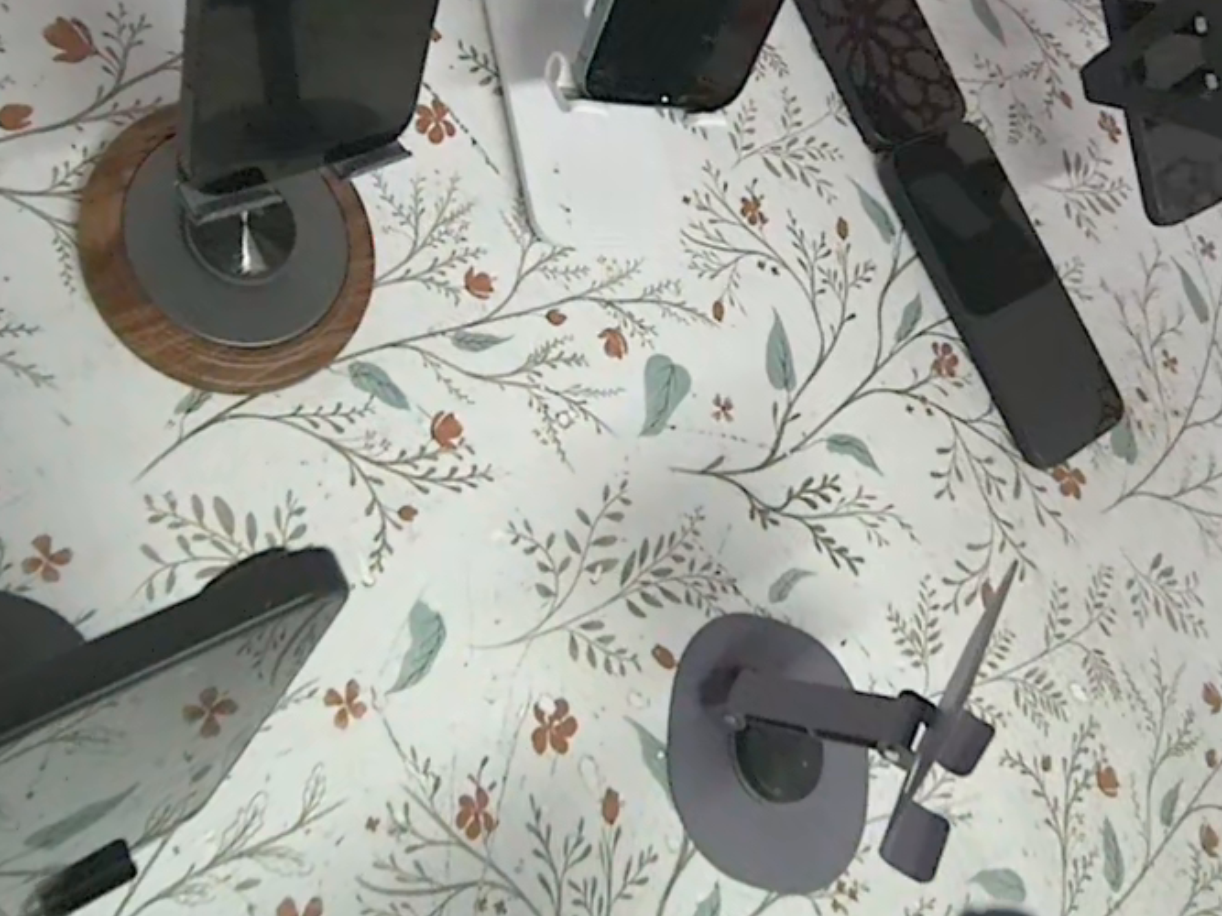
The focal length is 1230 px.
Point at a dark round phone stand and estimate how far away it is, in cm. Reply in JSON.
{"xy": [233, 288], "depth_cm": 38.0}
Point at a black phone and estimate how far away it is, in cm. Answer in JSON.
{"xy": [1039, 365], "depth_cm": 54.6}
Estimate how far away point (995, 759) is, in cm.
46.3
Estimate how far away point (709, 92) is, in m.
0.446
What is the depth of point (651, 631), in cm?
41.5
